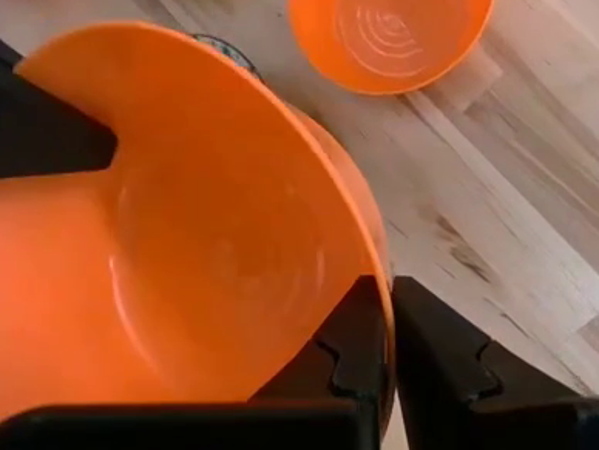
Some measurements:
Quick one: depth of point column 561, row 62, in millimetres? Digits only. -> 279
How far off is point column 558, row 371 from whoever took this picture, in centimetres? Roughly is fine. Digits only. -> 29
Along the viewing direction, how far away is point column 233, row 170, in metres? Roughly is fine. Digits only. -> 0.14
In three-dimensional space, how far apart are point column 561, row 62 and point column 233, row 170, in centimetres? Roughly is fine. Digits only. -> 23
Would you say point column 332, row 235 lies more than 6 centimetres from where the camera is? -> yep
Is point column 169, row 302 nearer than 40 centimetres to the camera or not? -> yep
